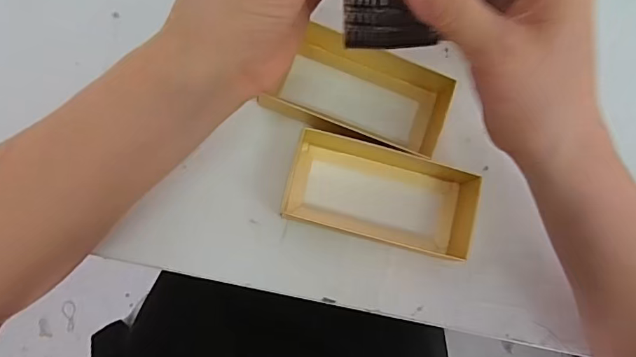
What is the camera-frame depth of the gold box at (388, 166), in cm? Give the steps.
Edge pixels: (289, 171), (474, 219)
Real size across the view ~ 12.2 cm
Size in pixels = sqrt((474 - 289)**2 + (219 - 171)**2) = 191 px
Focal length ~ 460 px
Depth = focal length * real size / size in pixels = 460 * 12.2 / 191 = 29.4 cm
